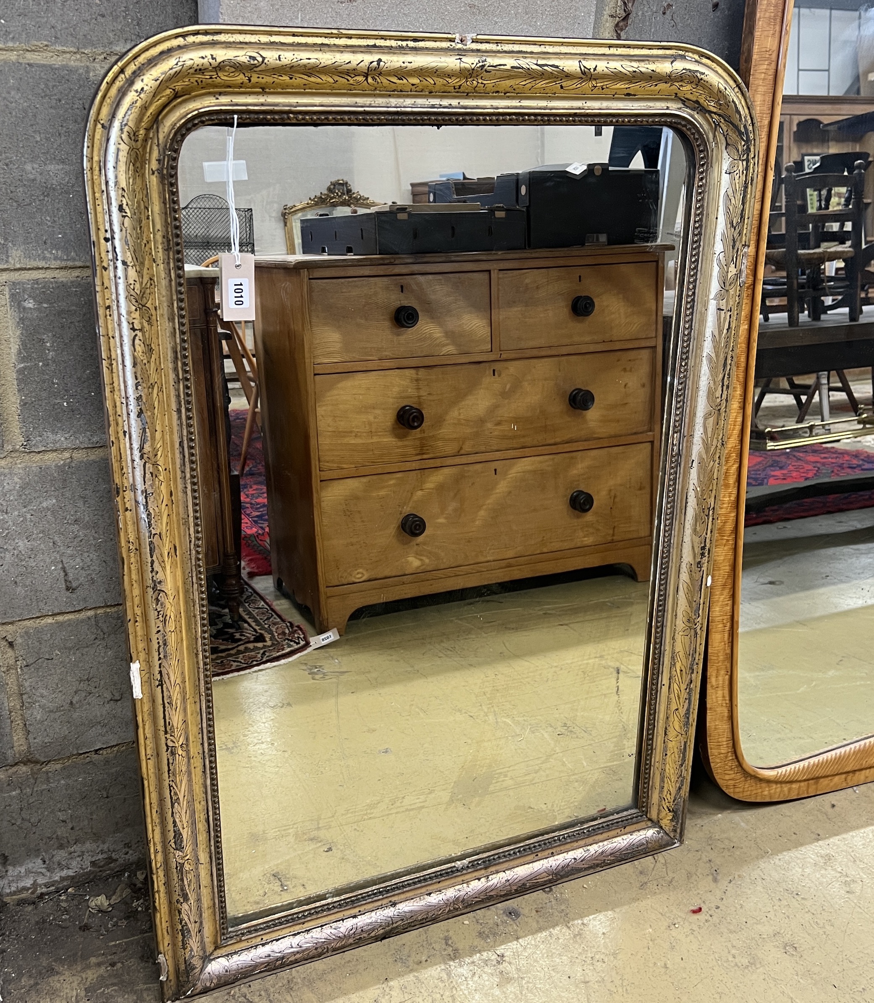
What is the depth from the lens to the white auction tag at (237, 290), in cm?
122.6
